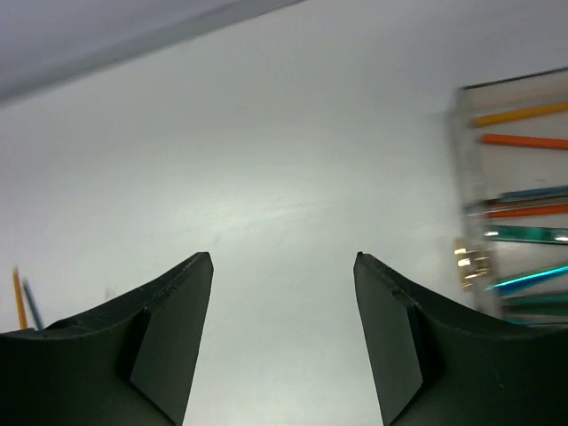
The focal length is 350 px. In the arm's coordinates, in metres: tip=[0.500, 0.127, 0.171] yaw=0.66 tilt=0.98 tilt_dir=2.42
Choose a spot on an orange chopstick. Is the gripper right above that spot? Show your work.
Orange chopstick: pixel (490, 138)
Where the gripper would land: (337, 252)
Error right in the image ≈ 0.127 m
Error up in the image ≈ 0.092 m
Image right, in the arm's axes = (cos(yaw), sin(yaw)) = (cos(0.66), sin(0.66)) = (0.790, 0.613)
Image up, in the arm's axes = (-sin(yaw), cos(yaw)) = (-0.613, 0.790)
Move = error right × image right + error up × image up = 0.127 × (0.790, 0.613) + 0.092 × (-0.613, 0.790) = (0.044, 0.151) m
Goal = tip + move = (0.500, 0.127) + (0.044, 0.151) = (0.544, 0.278) m
Length of the move = √(0.044² + 0.151²) = 0.157 m
Lined up (within 0.02 m)? 0.157 ≥ 0.02, so no
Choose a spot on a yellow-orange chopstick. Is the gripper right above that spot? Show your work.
Yellow-orange chopstick: pixel (543, 110)
Where the gripper would land: (337, 252)
Error right in the image ≈ 0.164 m
Error up in the image ≈ 0.109 m
Image right, in the arm's axes = (cos(yaw), sin(yaw)) = (cos(0.66), sin(0.66)) = (0.790, 0.613)
Image up, in the arm's axes = (-sin(yaw), cos(yaw)) = (-0.613, 0.790)
Move = error right × image right + error up × image up = 0.164 × (0.790, 0.613) + 0.109 × (-0.613, 0.790) = (0.063, 0.187) m
Goal = tip + move = (0.500, 0.127) + (0.063, 0.187) = (0.563, 0.314) m
Length of the move = √(0.063² + 0.187²) = 0.197 m
Lined up (within 0.02 m)? 0.197 ≥ 0.02, so no
